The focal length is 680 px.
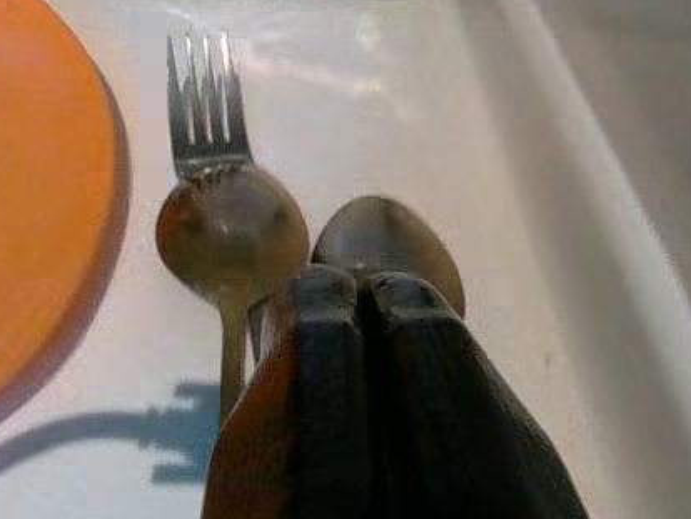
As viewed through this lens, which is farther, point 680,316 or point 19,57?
point 19,57

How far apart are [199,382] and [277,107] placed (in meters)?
0.123

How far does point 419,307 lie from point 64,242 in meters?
0.118

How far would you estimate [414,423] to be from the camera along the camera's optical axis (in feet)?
0.218

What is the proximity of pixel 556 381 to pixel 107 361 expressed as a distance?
0.113 m

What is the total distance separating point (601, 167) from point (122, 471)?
0.148m

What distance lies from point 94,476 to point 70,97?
0.124 m

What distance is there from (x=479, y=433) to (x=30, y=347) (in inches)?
4.55

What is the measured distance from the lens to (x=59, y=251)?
0.167 m

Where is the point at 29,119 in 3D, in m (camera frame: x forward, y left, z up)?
(0.203, 0.099, 0.044)

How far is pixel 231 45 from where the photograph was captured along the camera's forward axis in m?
0.274

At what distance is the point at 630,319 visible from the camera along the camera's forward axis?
0.166 metres

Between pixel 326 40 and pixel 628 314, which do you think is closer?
pixel 628 314

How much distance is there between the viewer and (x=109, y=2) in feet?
0.937

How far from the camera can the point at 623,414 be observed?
0.526ft

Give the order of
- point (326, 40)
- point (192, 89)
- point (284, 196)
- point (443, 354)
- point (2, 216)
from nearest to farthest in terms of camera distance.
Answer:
1. point (443, 354)
2. point (2, 216)
3. point (284, 196)
4. point (192, 89)
5. point (326, 40)

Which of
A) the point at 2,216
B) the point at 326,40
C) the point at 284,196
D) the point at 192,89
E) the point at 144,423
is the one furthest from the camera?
the point at 326,40

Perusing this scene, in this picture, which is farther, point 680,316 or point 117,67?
point 117,67

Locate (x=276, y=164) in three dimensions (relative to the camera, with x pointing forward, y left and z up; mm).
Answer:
(225, 24, 32)

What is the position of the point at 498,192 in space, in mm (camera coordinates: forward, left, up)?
(225, -50, 22)

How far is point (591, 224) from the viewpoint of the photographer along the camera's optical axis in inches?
7.34

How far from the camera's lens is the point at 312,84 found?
26.3 cm

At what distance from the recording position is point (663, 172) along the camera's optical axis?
17.2 cm
